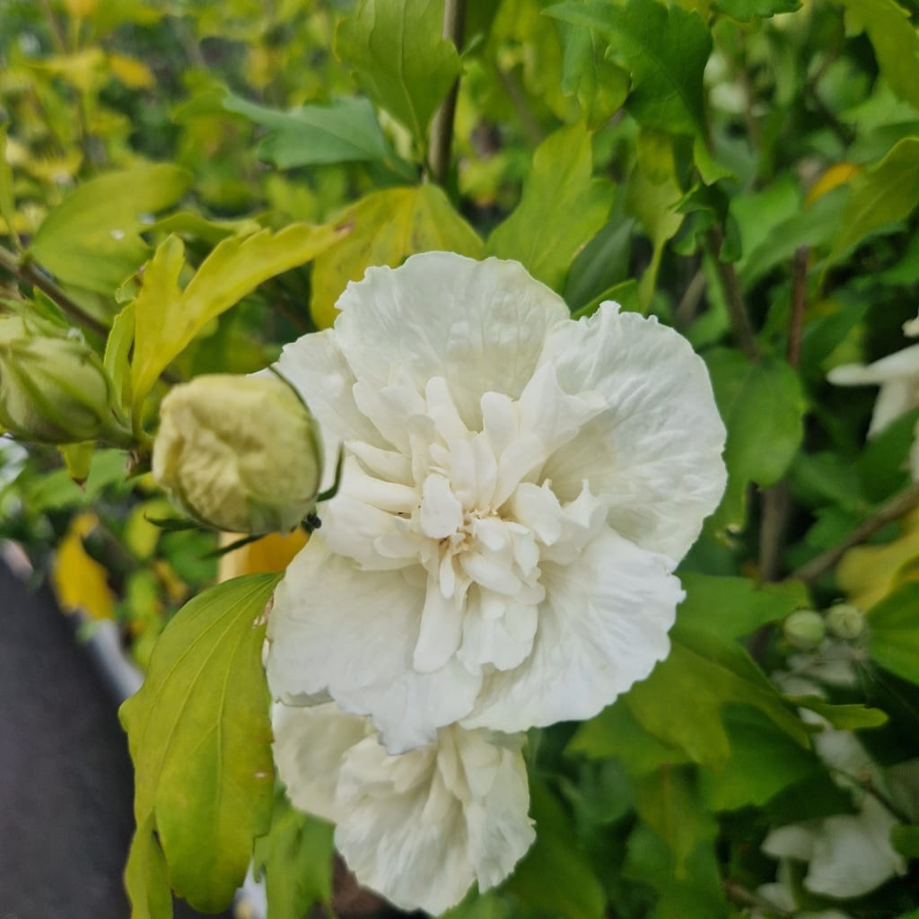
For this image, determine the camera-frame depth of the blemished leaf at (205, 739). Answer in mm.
212 millimeters, roughly.
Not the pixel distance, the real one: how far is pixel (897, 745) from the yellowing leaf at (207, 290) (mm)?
About 194 millimeters apart.
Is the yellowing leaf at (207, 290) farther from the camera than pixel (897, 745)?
No.
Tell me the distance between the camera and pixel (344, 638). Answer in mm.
I'd say 204 millimeters.
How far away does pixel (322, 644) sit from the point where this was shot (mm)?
About 202 millimeters.
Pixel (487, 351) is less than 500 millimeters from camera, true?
Yes.
